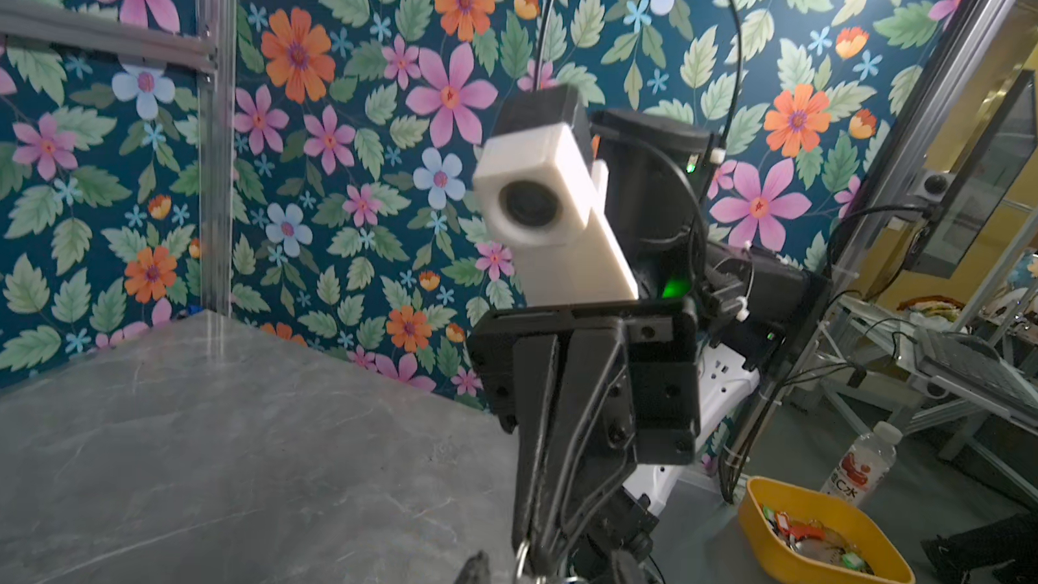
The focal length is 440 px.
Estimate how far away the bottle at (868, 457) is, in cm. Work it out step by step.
Real size ≈ 15.3 cm
Endpoints: (841, 498), (891, 425)
Size in the image = √((891 − 841)² + (498 − 425)²) = 88 px
Depth = focal length × real size / size in the image = 440 × 15.3 / 88 = 76.5 cm
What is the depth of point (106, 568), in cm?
40.9
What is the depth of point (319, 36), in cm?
67.2
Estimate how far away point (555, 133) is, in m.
0.142
